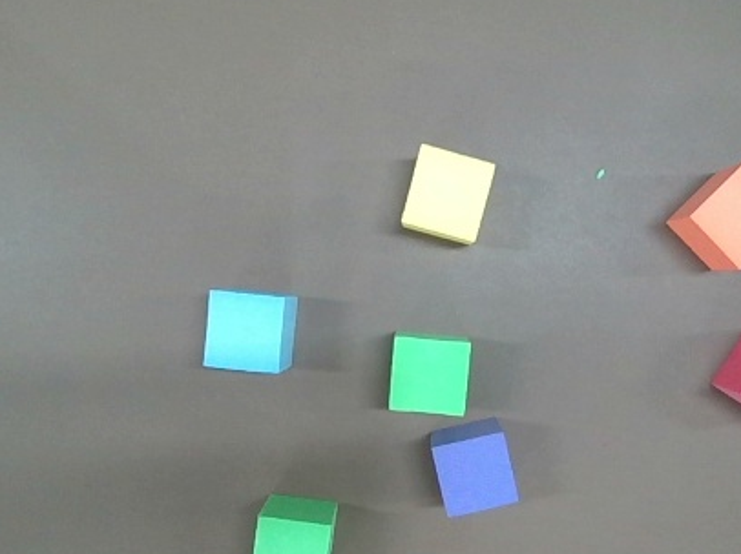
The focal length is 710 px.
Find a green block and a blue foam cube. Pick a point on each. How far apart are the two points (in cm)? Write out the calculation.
Green block: pixel (296, 527), depth ≈ 56.6 cm
Blue foam cube: pixel (250, 323), depth ≈ 54.7 cm
Gap across the image ≈ 16.7 cm
Depth gap = 56.6 - 54.7 = 1.9 cm
Total distance = √(gap across the image² + depth gap²) = √(16.7² + 1.9²) = 16.8 cm
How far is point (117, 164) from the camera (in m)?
0.593
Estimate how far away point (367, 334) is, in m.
0.614
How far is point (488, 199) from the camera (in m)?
0.604
